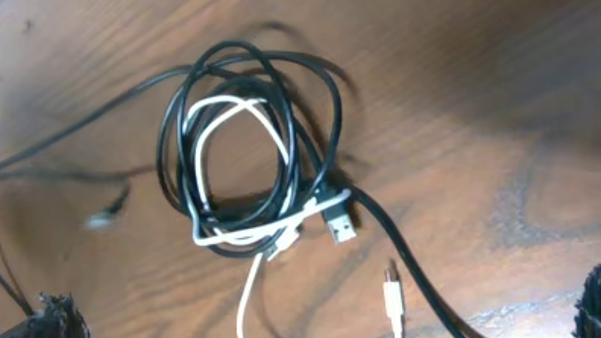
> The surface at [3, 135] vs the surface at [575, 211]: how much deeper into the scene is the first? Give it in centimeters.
~28.8 centimetres
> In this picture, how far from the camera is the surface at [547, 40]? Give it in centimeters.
~22.4 centimetres
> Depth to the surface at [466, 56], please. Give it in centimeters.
~24.4 centimetres
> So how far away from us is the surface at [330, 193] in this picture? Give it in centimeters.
~27.2 centimetres
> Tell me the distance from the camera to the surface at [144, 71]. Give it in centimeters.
~38.6 centimetres
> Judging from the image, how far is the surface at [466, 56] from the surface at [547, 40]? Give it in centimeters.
~3.8 centimetres
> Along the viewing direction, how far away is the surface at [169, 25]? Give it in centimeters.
~37.5 centimetres
